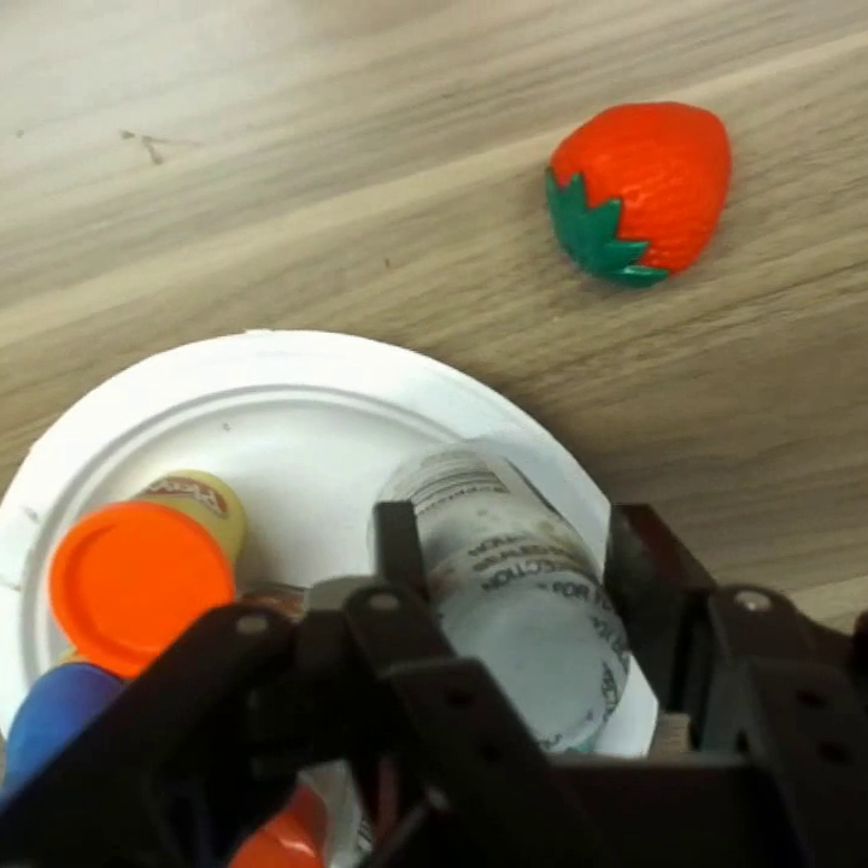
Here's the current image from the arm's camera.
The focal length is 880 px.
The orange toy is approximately 4.4 centimeters in width.
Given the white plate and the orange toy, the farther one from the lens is the white plate.
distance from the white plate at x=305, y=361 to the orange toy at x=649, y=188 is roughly 10.2 centimeters
